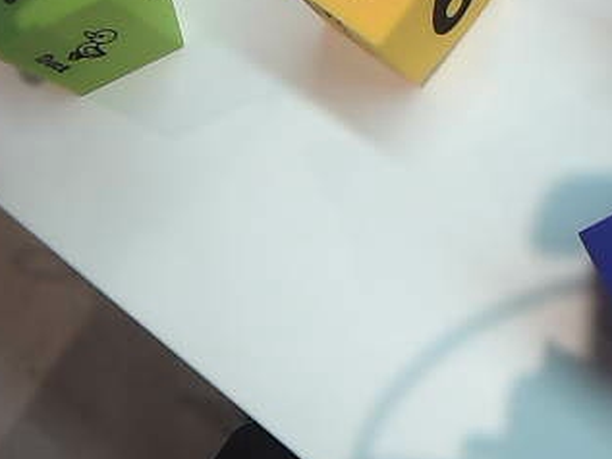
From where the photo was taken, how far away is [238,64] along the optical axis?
13.85 inches

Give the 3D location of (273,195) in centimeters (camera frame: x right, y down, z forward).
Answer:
(-1.2, -1.3, 33.7)

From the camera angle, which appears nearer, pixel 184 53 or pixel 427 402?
pixel 427 402

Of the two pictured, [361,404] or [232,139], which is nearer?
[361,404]

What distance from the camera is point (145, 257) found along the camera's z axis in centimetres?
35.6

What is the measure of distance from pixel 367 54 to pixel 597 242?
129 mm

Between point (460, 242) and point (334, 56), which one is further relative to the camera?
point (334, 56)

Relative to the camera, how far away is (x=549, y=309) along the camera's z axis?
0.29 meters

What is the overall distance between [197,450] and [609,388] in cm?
99.2

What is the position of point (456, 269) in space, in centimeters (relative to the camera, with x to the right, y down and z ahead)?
(5.3, 1.4, 30.3)

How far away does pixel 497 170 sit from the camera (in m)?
0.30

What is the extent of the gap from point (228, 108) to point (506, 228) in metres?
0.12

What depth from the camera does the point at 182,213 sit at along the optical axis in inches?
13.86

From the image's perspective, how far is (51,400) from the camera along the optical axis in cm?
131.0

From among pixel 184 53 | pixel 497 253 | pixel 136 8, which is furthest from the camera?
pixel 184 53

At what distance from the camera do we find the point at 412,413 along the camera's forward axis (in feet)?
0.99

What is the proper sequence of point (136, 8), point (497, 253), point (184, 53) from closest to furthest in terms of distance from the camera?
point (497, 253) < point (136, 8) < point (184, 53)

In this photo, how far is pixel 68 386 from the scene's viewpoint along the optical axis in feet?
4.27

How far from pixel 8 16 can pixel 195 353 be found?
0.14 metres

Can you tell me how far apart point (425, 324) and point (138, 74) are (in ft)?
0.52

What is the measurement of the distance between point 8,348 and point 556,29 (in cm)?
119.8

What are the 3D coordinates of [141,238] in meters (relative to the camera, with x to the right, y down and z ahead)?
(-0.064, 0.004, 0.358)

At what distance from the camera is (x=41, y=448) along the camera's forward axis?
51.35 inches
